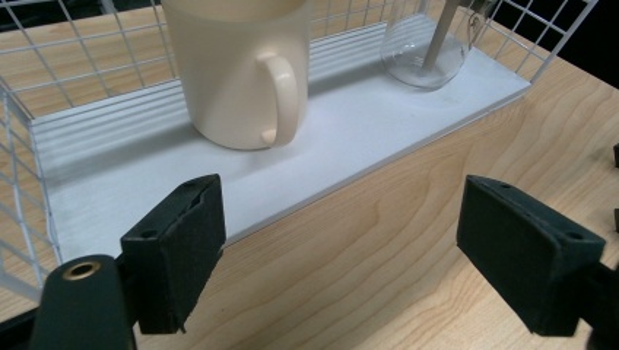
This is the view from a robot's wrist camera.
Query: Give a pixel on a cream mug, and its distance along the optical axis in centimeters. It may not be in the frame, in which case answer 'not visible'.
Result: (241, 69), 16.3 centimeters
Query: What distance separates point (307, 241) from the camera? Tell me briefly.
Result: Approximately 20.1 centimeters.
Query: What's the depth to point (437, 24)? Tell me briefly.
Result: It's about 23.0 centimeters away.
